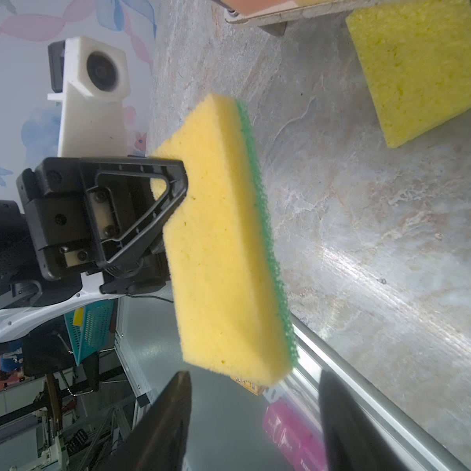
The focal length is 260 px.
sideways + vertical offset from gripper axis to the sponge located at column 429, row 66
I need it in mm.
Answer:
right by 129 mm, up by 106 mm
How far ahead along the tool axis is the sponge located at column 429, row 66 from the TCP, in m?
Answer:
0.172 m
